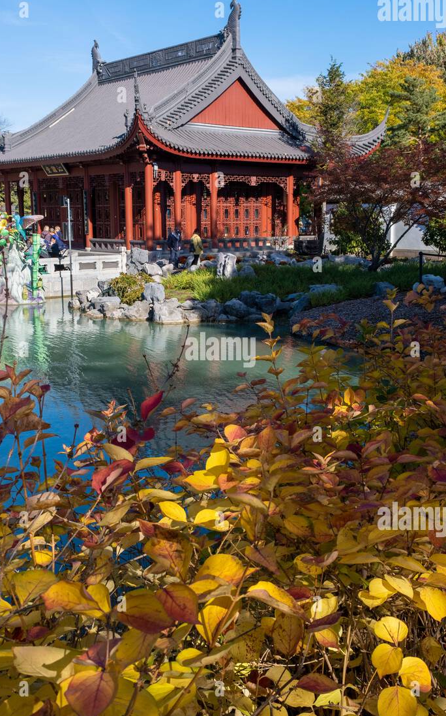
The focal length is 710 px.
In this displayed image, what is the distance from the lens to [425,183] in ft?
55.7

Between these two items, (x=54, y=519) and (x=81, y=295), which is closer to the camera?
(x=54, y=519)

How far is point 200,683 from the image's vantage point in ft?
4.60

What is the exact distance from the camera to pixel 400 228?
96.0ft

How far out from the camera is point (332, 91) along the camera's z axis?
29.1 metres

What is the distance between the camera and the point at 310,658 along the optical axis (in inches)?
72.9

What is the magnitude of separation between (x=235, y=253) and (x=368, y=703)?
1976 cm

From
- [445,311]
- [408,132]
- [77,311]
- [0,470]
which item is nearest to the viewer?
[0,470]

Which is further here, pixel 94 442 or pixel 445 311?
pixel 445 311

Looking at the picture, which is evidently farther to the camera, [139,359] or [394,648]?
[139,359]

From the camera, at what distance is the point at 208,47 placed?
79.4ft

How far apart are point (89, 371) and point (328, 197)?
10421 mm

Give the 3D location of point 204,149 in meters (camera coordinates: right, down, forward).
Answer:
(-0.53, -5.90, 20.49)

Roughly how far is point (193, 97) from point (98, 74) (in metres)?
8.52

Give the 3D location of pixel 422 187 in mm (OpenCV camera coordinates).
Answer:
(4649, -3967, 16823)

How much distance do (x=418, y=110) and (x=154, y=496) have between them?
32517 mm

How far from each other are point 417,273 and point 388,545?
1449 centimetres

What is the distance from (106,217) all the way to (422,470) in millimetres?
22907

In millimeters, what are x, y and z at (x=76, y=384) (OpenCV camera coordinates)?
(-1854, 340, 9034)

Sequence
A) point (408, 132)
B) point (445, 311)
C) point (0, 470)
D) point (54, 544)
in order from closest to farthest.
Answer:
point (54, 544), point (0, 470), point (445, 311), point (408, 132)

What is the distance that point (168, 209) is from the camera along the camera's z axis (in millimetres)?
22464

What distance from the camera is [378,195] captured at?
57.4 ft

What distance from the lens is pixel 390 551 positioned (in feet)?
6.09
